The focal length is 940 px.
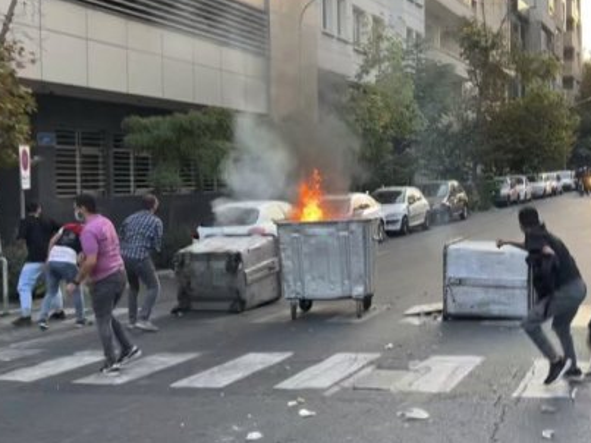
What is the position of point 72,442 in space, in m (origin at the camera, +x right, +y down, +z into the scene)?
(-1.45, 1.44, 6.38)

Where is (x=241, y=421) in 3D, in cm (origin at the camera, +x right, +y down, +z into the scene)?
(-38, 142, 677)

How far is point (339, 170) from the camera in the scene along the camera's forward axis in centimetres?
2397

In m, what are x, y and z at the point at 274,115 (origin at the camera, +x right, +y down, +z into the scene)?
(-0.55, -2.93, 26.05)

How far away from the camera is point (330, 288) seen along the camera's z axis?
38.5 feet

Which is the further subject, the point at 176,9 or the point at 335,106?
the point at 335,106

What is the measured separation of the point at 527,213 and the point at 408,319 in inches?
159

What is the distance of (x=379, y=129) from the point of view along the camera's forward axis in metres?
26.9

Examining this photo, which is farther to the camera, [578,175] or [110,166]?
[578,175]

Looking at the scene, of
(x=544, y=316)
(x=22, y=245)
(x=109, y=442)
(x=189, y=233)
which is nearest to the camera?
(x=109, y=442)

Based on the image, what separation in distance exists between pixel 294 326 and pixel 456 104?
29314mm

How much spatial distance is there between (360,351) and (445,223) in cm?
2195

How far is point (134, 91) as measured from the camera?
21566 mm

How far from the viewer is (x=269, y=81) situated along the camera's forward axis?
90.9ft

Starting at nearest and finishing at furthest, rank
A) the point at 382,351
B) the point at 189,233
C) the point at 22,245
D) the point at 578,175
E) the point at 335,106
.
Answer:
the point at 382,351 → the point at 22,245 → the point at 189,233 → the point at 335,106 → the point at 578,175

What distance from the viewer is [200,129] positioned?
67.8 feet

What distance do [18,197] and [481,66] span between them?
94.6ft

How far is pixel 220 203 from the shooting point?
16706mm

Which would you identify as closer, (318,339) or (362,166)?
(318,339)

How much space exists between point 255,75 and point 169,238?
8.51 m

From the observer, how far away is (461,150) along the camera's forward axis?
39.0 metres

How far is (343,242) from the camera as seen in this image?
11708 mm

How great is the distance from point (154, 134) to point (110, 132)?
11.7 feet
